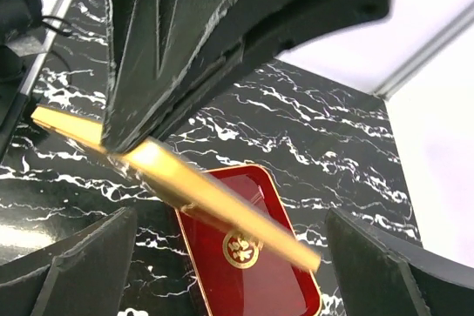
(1) Sideways, where's the lid seen at x=190, y=190 compared to the fingertips? Give it in millimeters.
Solution: left: 17
(2) Looking down the gripper's axis, how far ahead of the tips is the lid seen at x=190, y=190? Give it in millimeters.
Solution: 9
